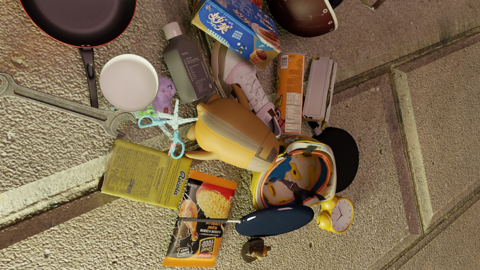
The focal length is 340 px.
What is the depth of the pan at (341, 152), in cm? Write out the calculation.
Endpoints: (326, 127), (350, 184)
Actual span ≈ 18.4 cm
Apparent span = √((350 - 326)² + (184 - 127)²) = 62 px
Distance from the camera = focal length × actual span / apparent span = 340 × 18.4 / 62 = 100.9 cm
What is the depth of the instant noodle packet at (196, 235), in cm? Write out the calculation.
Endpoints: (213, 176), (188, 266)
Actual span ≈ 22.6 cm
Apparent span = √((213 - 188)² + (266 - 176)²) = 93 px
Distance from the camera = focal length × actual span / apparent span = 340 × 22.6 / 93 = 82.6 cm
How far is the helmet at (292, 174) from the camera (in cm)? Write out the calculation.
Endpoints: (251, 173), (336, 173)
Actual span ≈ 22.2 cm
Apparent span = 336 - 251 = 85 px
Distance from the camera = focal length × actual span / apparent span = 340 × 22.2 / 85 = 88.8 cm
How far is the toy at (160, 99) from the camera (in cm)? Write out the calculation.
Endpoints: (161, 76), (139, 117)
Actual span ≈ 10.3 cm
Apparent span = √((161 - 139)² + (117 - 76)²) = 47 px
Distance from the camera = focal length × actual span / apparent span = 340 × 10.3 / 47 = 74.5 cm
